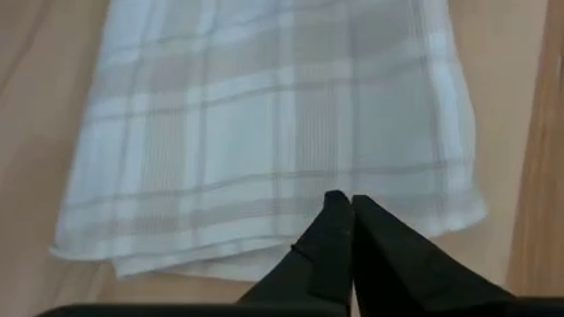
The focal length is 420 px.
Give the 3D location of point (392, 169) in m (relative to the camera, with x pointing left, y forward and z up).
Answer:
(-0.048, 0.181, -0.005)

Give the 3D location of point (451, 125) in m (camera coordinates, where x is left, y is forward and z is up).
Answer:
(-0.070, 0.168, 0.014)

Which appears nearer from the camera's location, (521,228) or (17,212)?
(521,228)

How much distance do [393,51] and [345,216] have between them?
4.77 inches

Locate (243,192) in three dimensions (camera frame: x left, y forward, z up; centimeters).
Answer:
(1.8, 20.2, -1.6)

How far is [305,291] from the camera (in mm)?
61

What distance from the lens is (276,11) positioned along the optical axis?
0.223 metres

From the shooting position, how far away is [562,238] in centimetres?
16.7

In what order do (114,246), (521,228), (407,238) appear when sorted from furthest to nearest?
(114,246) > (521,228) > (407,238)

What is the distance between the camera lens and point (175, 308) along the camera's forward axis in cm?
3.7

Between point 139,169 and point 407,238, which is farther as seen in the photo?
point 139,169

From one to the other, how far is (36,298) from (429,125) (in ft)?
0.719

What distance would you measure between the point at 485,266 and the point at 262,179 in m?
0.106

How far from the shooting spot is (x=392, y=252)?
72 mm

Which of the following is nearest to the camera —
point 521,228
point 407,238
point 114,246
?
point 407,238

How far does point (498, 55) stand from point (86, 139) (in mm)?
214

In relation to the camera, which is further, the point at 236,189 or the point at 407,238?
the point at 236,189

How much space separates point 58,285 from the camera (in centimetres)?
23.5

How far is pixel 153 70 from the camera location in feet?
0.763

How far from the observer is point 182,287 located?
21.2 cm

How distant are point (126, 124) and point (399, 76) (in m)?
0.141

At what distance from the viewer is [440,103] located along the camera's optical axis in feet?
0.559

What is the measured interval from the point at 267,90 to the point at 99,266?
12.7 centimetres
